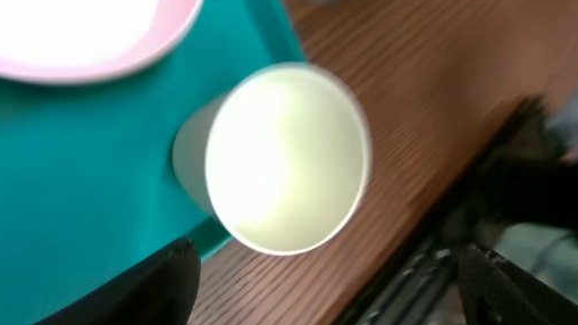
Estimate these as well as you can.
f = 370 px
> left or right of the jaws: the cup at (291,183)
left
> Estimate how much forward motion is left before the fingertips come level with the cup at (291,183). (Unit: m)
0.092
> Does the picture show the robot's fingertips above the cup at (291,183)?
no
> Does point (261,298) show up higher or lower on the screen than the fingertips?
lower
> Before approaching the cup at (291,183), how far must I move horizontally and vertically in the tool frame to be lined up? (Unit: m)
left 0.021, then down 0.041
